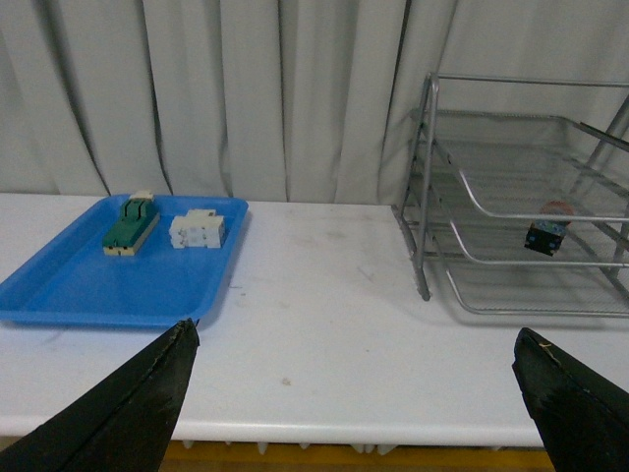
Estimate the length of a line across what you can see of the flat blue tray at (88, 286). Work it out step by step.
Physical size ≈ 27.3 cm
Edges: (29, 259), (230, 263)
Apparent size = √((230 - 29)² + (263 - 259)²) = 201 px
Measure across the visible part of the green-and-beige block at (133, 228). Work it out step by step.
Physical size ≈ 5.6 cm
Edges: (118, 218), (147, 237)
Apparent size = √((147 - 118)² + (237 - 218)²) = 35 px
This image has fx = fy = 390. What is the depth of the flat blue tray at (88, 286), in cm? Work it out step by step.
Distance from the camera = focal length · physical size / apparent size = 390 · 27.3 / 201 = 53.0 cm
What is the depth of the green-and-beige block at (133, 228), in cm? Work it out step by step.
Distance from the camera = focal length · physical size / apparent size = 390 · 5.6 / 35 = 62.4 cm
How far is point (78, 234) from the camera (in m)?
0.605
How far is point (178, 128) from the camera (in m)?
0.666
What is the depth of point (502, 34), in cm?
57.6
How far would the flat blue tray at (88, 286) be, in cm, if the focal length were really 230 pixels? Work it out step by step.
Distance from the camera = focal length · physical size / apparent size = 230 · 27.3 / 201 = 31.2 cm
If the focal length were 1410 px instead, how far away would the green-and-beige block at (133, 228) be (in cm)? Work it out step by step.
Distance from the camera = focal length · physical size / apparent size = 1410 · 5.6 / 35 = 225.6 cm
